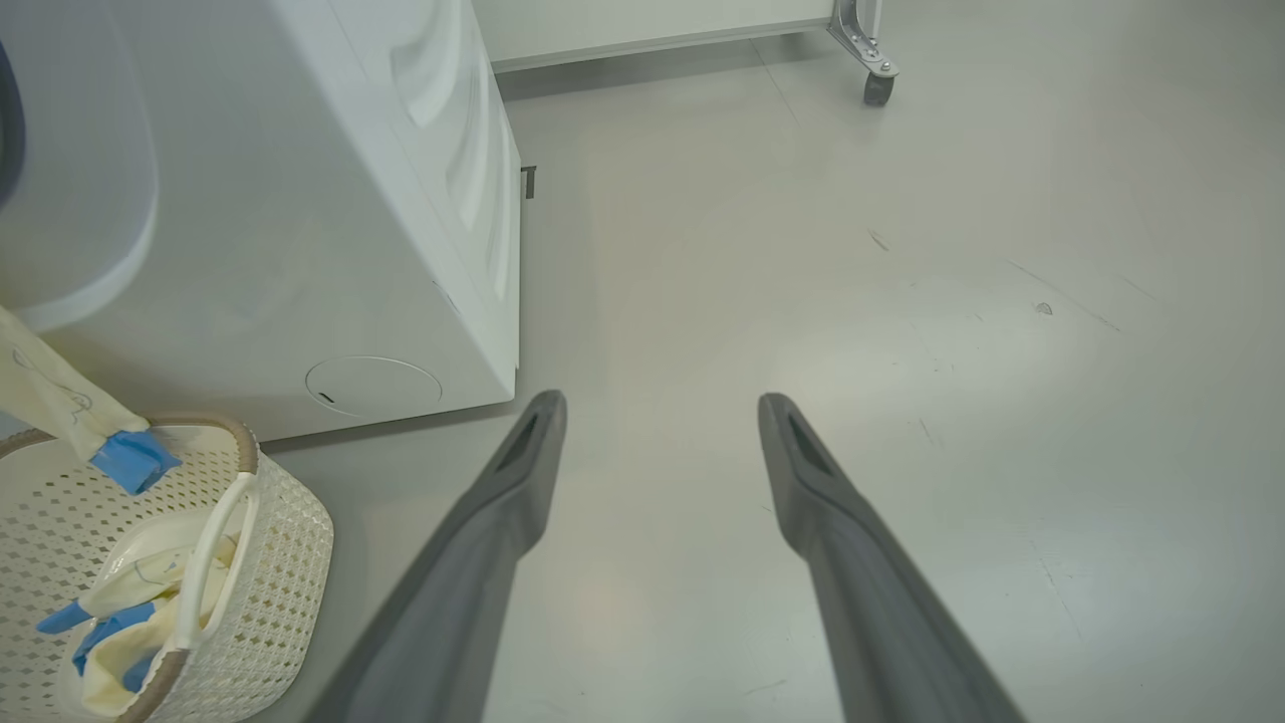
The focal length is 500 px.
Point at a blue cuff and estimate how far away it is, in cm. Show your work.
Location: (132, 460)
Endpoints: (110, 436), (156, 481)
Size in pixels = sqrt((156 - 110)^2 + (481 - 436)^2) = 64 px
Actual size ≈ 4.1 cm
Distance = focal length * actual size / size in pixels = 500 * 4.1 / 64 = 32.0 cm
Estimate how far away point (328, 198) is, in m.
0.252
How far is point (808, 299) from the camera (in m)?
0.520
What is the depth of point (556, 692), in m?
0.337
